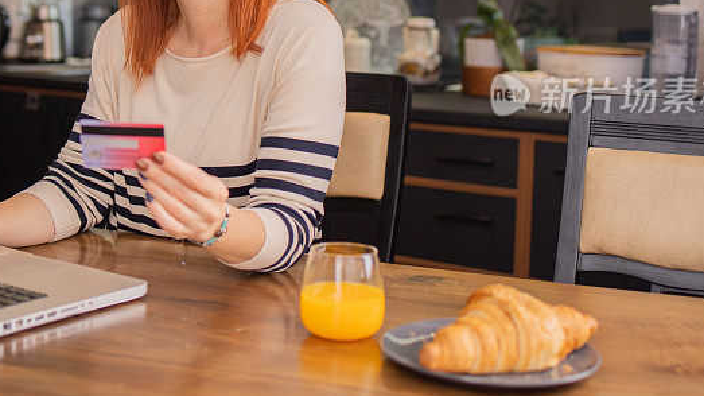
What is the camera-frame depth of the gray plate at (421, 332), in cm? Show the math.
Edges: (382, 334), (593, 375)
Real size across the line of sight ~ 19.7 cm
Apparent size = sqrt((593 - 382)**2 + (375 - 334)**2) = 215 px
Focal length ~ 980 px
Distance from the camera = focal length * real size / apparent size = 980 * 19.7 / 215 = 89.8 cm
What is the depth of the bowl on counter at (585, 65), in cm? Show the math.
Edges: (536, 63), (644, 67)
Real size across the line of sight ~ 30.3 cm
Apparent size = sqrt((644 - 536)**2 + (67 - 63)**2) = 108 px
Distance from the camera = focal length * real size / apparent size = 980 * 30.3 / 108 = 274.9 cm
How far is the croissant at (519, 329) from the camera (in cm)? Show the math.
Edges: (435, 333), (595, 333)
Real size across the line of sight ~ 14.1 cm
Apparent size = 595 - 435 = 160 px
Distance from the camera = focal length * real size / apparent size = 980 * 14.1 / 160 = 86.4 cm
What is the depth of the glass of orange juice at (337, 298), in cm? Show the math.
Edges: (343, 242), (343, 342)
Real size across the line of sight ~ 9.9 cm
Apparent size = 342 - 242 = 100 px
Distance from the camera = focal length * real size / apparent size = 980 * 9.9 / 100 = 97.0 cm
